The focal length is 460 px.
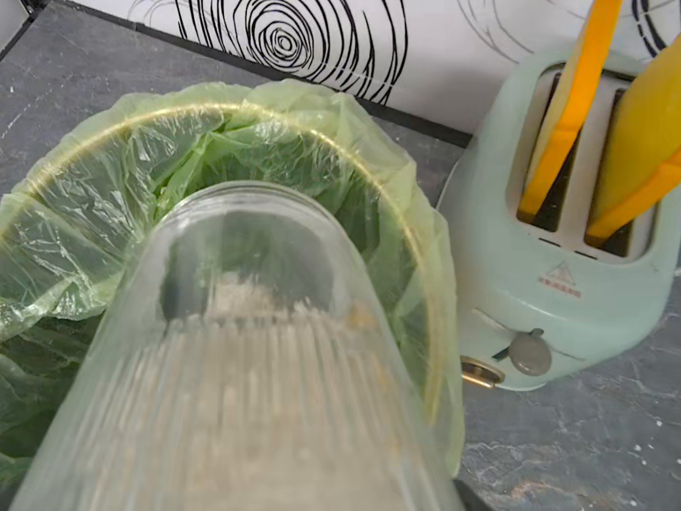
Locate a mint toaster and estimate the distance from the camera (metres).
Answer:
[570, 275], 0.330 metres

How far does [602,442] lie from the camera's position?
0.46 meters

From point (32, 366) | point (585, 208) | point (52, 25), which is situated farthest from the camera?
point (52, 25)

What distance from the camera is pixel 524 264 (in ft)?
1.09

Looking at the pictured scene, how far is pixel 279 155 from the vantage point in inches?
9.63

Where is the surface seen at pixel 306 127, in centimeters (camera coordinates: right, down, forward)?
(-1.9, -6.1, 23.3)

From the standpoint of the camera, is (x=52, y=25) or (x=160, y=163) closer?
(x=160, y=163)

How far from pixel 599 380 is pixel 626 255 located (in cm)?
17.6

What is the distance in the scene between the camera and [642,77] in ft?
1.22

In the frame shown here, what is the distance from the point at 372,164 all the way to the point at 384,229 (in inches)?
1.18

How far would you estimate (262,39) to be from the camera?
0.58 metres

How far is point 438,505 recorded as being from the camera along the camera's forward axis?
0.07 meters

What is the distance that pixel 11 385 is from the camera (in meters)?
0.18

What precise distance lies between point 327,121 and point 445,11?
318 millimetres

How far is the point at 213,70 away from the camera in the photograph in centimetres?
57.6

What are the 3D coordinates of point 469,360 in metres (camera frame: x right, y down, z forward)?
(0.099, 0.080, 0.412)

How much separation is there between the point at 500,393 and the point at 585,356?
0.445 ft

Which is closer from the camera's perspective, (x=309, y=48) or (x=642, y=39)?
(x=642, y=39)
